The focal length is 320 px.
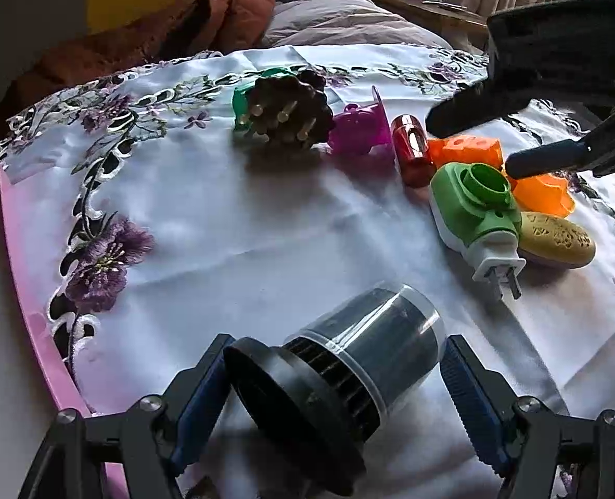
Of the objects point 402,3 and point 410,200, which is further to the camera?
point 402,3

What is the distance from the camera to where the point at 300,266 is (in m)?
0.16

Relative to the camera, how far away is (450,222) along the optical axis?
0.528ft

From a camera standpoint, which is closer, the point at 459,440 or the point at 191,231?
the point at 459,440

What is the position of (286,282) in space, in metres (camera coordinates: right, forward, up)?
(-0.010, 0.156, -0.016)

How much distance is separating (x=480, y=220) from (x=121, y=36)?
2.636ft

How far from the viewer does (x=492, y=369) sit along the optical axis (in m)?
0.13

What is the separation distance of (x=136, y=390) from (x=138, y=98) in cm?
29.7

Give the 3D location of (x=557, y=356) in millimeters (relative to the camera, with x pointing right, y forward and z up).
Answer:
(135, 128, -59)

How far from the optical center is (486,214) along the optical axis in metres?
0.15

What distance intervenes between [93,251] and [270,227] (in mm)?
109

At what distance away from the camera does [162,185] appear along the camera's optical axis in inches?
7.66

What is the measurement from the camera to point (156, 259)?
0.519ft

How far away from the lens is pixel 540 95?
0.303 ft

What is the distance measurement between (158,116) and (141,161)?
72 millimetres

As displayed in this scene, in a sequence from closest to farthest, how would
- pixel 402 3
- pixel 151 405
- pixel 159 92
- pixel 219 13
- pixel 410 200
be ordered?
pixel 151 405
pixel 410 200
pixel 159 92
pixel 219 13
pixel 402 3

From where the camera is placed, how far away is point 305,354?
0.09 meters

